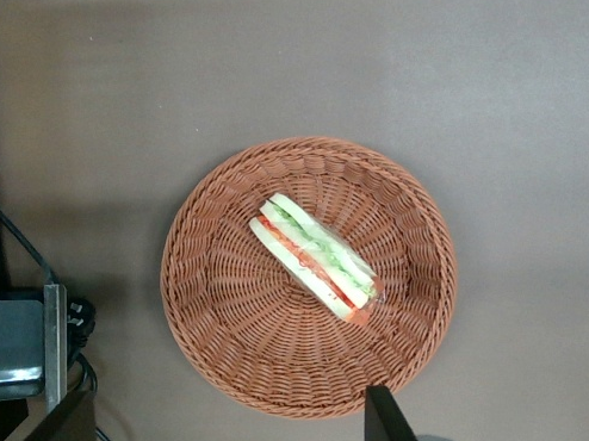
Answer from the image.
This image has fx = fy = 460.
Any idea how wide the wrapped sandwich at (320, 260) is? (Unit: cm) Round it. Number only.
5
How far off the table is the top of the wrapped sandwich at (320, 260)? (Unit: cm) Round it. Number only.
13
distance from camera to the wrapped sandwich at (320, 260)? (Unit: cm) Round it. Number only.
40
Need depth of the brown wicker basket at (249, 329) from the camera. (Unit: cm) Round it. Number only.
51
